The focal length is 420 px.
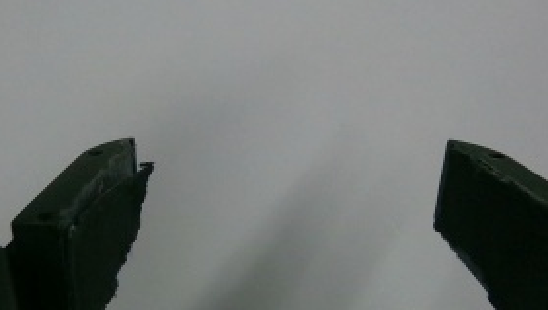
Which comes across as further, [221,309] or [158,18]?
[158,18]

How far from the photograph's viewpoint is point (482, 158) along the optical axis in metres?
0.09

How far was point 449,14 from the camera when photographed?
243mm

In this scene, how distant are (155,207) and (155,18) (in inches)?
4.15

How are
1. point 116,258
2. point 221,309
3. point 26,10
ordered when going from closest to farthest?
point 116,258 → point 221,309 → point 26,10

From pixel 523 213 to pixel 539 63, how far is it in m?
0.20

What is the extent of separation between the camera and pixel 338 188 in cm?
18.5

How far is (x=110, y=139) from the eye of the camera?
0.598 feet

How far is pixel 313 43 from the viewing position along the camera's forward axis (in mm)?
221

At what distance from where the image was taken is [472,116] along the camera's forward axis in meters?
0.21

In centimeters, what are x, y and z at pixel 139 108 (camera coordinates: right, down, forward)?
(-6.2, -2.2, 19.1)

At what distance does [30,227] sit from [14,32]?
0.595ft

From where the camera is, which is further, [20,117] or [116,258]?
[20,117]

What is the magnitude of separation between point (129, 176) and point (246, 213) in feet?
0.28

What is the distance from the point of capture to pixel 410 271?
0.562ft

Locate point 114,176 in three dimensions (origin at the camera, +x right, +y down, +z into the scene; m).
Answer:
(-0.033, 0.004, 0.086)

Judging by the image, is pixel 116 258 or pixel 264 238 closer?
pixel 116 258

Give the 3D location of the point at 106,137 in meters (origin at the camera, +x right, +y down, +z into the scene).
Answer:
(-0.074, -0.008, 0.182)

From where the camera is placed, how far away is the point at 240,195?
178mm

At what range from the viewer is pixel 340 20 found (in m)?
0.23

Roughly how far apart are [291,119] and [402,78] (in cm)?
6.4

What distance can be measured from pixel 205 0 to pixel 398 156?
0.13 m

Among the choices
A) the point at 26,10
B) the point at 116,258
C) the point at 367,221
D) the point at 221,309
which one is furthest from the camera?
the point at 26,10
